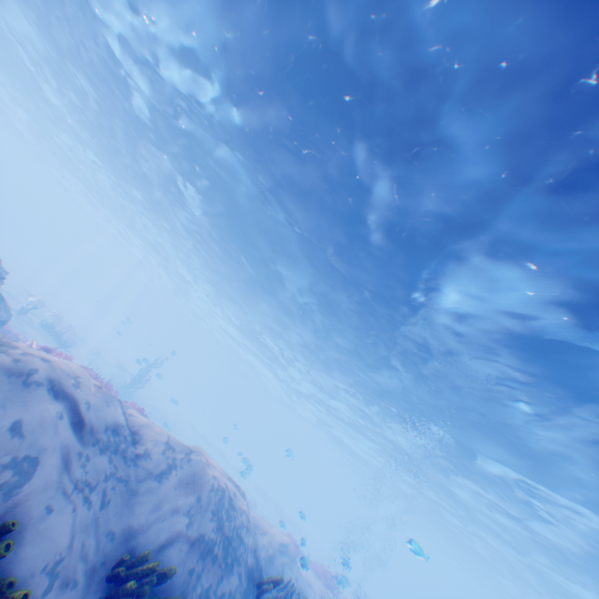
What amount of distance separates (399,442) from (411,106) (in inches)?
1082

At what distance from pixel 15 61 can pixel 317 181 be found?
32.8 meters

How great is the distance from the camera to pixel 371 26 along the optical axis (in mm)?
7289

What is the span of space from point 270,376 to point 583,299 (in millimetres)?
43362

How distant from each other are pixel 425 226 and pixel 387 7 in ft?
18.9

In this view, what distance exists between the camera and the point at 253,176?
14.6 m

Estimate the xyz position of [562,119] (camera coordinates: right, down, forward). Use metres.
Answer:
(5.45, -3.73, 6.20)

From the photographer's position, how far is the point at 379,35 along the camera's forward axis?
7293 millimetres

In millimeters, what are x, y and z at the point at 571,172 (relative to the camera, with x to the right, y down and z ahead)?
(6067, -2830, 6684)

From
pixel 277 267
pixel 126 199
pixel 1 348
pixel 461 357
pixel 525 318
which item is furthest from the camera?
pixel 126 199

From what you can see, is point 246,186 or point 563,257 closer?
point 563,257

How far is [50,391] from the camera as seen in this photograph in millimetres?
4469

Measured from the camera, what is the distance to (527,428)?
13.9 m

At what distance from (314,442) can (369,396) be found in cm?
4777

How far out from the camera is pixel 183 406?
59.2m

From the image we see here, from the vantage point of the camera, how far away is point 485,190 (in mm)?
8102

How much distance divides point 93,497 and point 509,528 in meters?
31.7

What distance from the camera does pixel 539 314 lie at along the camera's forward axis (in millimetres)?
9555

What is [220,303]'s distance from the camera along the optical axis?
3656 centimetres

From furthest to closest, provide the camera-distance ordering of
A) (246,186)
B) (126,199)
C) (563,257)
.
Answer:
(126,199), (246,186), (563,257)

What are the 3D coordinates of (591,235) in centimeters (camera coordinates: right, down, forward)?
(704, -155, 723)

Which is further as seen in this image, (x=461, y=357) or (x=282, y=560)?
(x=461, y=357)

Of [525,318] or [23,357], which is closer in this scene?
[23,357]
